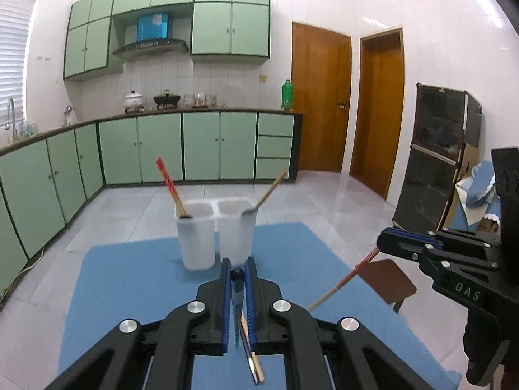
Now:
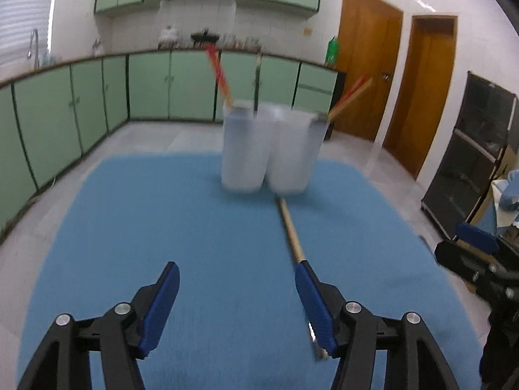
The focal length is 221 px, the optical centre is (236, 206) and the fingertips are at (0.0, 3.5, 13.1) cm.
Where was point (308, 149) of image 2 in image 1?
[244, 233]
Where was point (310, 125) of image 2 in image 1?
[241, 216]
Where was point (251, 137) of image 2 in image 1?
[198, 233]
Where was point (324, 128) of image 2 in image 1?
[252, 215]
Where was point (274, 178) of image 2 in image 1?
[222, 257]
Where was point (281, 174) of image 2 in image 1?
[227, 253]
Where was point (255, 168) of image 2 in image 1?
[206, 253]
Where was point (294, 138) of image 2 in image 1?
[231, 228]
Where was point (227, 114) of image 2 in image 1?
[177, 221]
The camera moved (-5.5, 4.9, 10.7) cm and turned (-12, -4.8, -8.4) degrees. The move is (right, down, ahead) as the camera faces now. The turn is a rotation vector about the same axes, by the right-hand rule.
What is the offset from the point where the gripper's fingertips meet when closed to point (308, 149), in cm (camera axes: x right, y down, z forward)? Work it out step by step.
Match in image 1: (244, 233)
Lens distortion: too large to triangulate
Depth by eye ≈ 29.3 cm
Right of the camera ≈ 10.2 cm
Down from the camera ≈ -8.0 cm
From the fingertips = (right, down, depth) − fingertips = (10.2, -8.0, 29.3) − (0.0, 3.5, 13.1) = (10.2, -11.5, 16.2) cm
Would closing now pinch that exact spot? no
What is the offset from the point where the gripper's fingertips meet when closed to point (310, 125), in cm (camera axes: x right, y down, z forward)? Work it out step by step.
Match in image 1: (241, 216)
Lens distortion: too large to triangulate
Depth by eye ≈ 26.6 cm
Right of the camera ≈ 9.7 cm
Down from the camera ≈ -10.7 cm
From the fingertips = (right, down, depth) − fingertips = (9.7, -10.7, 26.6) − (0.0, 3.5, 13.1) = (9.7, -14.2, 13.5) cm
Would closing now pinch that exact spot? no
